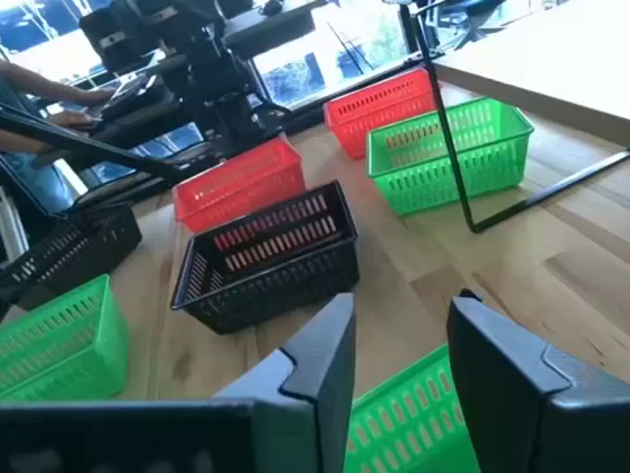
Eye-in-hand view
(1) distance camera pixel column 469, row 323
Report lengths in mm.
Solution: Approximately 85 millimetres.
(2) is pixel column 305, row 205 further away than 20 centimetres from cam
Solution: Yes
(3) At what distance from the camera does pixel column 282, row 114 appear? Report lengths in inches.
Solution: It's 30.1 inches away.
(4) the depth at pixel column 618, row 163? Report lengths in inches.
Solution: Maybe 14.1 inches.
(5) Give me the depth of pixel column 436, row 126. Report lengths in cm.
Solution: Maybe 46.0 centimetres.
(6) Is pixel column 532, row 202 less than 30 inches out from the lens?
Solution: Yes
